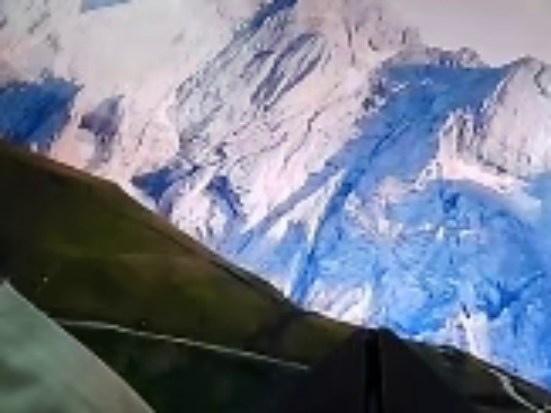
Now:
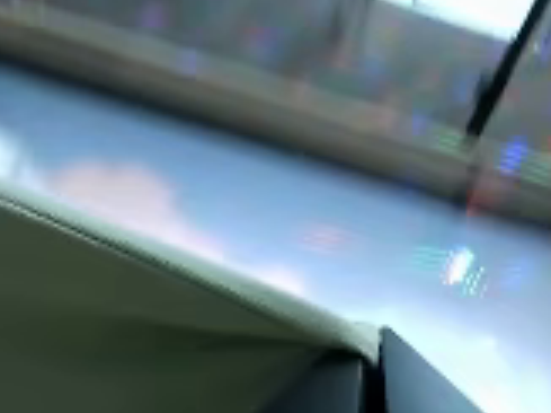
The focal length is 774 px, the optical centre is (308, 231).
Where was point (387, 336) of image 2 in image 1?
on the gripper
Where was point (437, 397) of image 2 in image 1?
on the gripper
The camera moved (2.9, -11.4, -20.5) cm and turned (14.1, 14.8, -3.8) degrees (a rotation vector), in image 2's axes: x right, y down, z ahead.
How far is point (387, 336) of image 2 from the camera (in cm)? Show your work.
Match in image 1: it moves with the camera, so can't triangulate
Depth ≈ 16.2 cm
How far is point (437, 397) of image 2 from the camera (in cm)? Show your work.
Match in image 1: it moves with the camera, so can't triangulate
Depth ≈ 12.7 cm
